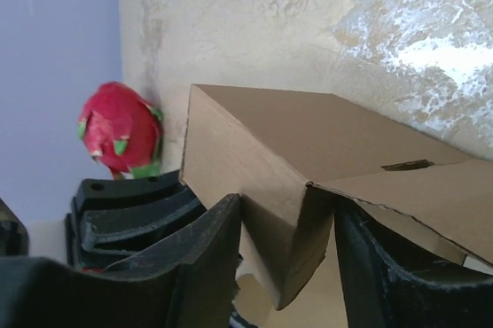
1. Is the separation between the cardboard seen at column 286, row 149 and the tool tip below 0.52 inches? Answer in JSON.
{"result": false}
